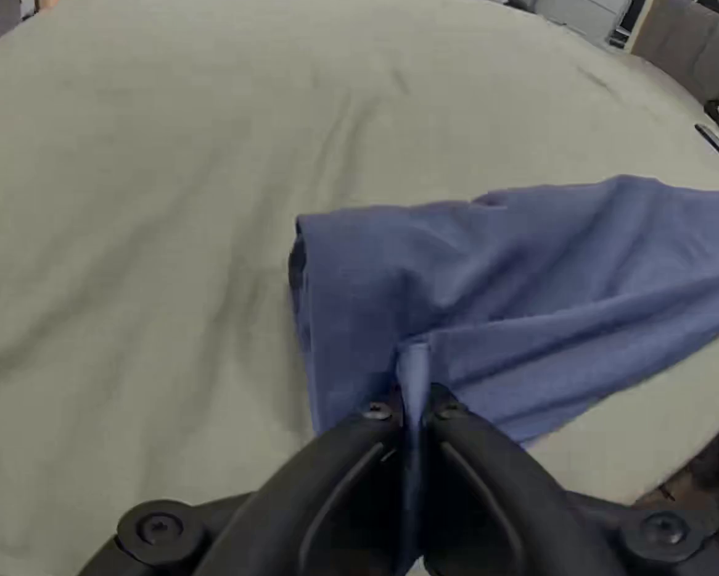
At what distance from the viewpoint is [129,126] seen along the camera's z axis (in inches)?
7.79

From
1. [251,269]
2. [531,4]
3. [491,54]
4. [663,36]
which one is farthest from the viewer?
[531,4]

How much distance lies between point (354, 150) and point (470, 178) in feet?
0.249

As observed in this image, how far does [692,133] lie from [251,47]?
80.8 cm

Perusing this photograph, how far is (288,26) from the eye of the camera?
0.342m

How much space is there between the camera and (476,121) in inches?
9.98

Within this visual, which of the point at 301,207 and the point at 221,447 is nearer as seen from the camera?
the point at 221,447

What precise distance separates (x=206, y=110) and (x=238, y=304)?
6.37 inches

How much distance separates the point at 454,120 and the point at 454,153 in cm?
5.2

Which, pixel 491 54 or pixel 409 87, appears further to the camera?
pixel 491 54

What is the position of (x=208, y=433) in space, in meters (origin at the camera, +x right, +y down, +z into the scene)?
(-0.055, 0.053, 0.113)

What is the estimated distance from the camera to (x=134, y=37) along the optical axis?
11.79 inches

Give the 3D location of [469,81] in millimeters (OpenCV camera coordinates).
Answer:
(111, -213, 308)

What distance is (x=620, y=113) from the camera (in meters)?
0.360

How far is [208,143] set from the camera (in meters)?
0.195

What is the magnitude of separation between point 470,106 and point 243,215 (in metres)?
0.224

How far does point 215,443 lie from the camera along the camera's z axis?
112 millimetres

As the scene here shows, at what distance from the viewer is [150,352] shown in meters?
0.125

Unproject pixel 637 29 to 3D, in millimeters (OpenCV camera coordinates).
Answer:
(1105, -1017, 820)

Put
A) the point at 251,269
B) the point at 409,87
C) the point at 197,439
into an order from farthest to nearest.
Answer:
the point at 409,87 > the point at 251,269 > the point at 197,439

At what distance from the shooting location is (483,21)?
535mm

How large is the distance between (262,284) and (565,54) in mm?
742

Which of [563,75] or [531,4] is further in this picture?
[531,4]
